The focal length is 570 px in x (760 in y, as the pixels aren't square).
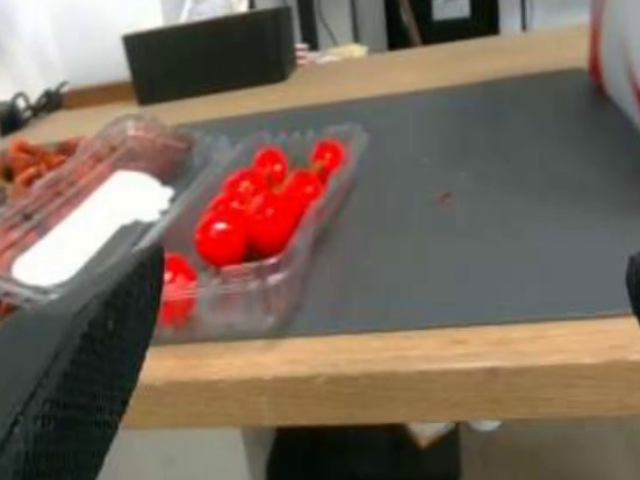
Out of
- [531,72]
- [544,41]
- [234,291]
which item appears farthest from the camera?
[544,41]

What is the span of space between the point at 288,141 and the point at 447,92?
22.9 centimetres

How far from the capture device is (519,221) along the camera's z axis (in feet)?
1.065

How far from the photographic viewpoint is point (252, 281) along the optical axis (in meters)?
0.266

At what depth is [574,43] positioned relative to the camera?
0.672 metres

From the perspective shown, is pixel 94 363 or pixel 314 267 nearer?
pixel 94 363

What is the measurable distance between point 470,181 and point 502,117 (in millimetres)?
127

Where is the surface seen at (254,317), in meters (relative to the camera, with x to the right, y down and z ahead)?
(-0.031, 0.028, 0.276)

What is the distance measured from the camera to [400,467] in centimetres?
122.8

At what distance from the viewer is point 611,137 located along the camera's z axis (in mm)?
400

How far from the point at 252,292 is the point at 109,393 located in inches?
6.82

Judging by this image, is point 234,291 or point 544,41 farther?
point 544,41

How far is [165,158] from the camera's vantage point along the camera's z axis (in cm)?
46.5

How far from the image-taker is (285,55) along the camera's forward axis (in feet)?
2.677

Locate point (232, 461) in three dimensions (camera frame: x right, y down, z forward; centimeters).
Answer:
(-18.0, 34.7, 118.4)

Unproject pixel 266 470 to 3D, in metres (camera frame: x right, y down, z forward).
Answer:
(-0.118, 0.386, 1.269)

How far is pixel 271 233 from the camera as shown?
33.4cm

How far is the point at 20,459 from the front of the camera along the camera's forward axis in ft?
0.248

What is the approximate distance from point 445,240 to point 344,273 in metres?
0.061

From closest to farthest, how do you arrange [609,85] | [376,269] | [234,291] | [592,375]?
1. [592,375]
2. [234,291]
3. [376,269]
4. [609,85]

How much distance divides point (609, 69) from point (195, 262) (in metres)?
0.340

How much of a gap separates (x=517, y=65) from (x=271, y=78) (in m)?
0.340

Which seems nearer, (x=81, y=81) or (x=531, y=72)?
(x=531, y=72)
